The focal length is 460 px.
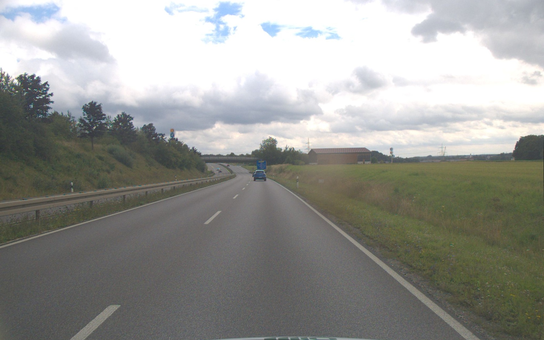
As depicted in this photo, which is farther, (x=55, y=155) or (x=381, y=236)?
(x=55, y=155)

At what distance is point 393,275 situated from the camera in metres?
6.73

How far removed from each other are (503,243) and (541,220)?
64.2 inches

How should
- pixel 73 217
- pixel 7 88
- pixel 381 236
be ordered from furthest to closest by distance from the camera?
1. pixel 7 88
2. pixel 73 217
3. pixel 381 236

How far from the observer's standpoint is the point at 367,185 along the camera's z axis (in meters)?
29.9

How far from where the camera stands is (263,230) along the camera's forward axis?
11.5 m

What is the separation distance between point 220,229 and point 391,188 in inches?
601

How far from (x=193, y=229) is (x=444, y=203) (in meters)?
10.0

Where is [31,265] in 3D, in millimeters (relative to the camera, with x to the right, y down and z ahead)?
(-3969, 1517, 7407)

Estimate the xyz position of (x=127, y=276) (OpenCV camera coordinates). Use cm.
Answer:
(-216, 150, 661)

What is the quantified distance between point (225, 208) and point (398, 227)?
756 cm

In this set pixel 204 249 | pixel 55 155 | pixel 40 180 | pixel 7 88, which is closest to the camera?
pixel 204 249

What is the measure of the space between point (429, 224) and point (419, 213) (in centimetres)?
276

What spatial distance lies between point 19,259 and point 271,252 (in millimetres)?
4417

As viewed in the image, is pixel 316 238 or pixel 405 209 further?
pixel 405 209

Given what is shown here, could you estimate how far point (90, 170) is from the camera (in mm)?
58245

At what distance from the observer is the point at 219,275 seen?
6.65 m

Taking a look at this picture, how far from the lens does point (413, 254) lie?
8.24m

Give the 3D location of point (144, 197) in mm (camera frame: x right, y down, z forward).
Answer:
(-7023, 1534, 24345)

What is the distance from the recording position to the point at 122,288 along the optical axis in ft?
19.5

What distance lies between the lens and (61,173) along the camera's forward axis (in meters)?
48.8

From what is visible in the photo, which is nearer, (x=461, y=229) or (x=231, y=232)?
(x=231, y=232)

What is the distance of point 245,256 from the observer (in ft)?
26.5
